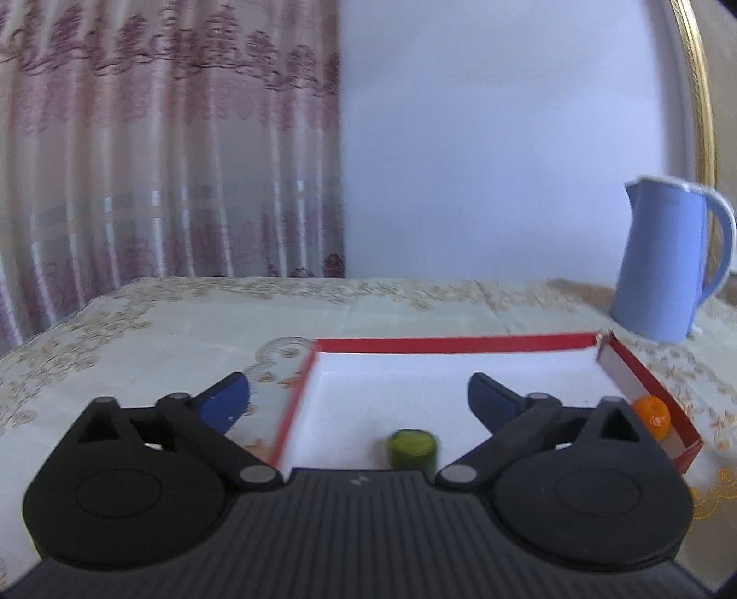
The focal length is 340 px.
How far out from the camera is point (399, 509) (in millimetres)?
51

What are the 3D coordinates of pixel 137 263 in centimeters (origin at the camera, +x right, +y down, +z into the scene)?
(-55.7, -7.2, 73.1)

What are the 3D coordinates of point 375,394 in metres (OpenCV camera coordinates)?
(0.014, 0.091, 0.296)

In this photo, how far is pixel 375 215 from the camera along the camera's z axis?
4.073ft

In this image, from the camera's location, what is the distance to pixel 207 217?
0.873m

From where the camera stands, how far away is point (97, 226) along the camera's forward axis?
63.7 cm

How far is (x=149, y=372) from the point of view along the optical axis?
31.8cm

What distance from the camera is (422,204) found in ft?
3.733

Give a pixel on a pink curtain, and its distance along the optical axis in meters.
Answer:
(161, 138), 0.687 meters

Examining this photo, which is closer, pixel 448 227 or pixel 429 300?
pixel 429 300

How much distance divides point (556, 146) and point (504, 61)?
31.6 centimetres

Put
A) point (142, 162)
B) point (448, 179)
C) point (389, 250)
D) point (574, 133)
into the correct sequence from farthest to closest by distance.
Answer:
1. point (389, 250)
2. point (448, 179)
3. point (574, 133)
4. point (142, 162)

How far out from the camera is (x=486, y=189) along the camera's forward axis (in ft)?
3.318

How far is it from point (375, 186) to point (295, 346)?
0.939 metres

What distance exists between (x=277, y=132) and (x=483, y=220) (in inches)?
29.21

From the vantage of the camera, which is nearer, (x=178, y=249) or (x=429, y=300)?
(x=429, y=300)

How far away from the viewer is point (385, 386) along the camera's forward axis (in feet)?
1.001

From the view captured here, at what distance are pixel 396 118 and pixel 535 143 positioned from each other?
0.480m

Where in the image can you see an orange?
(651, 414)

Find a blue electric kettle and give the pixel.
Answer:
(663,263)
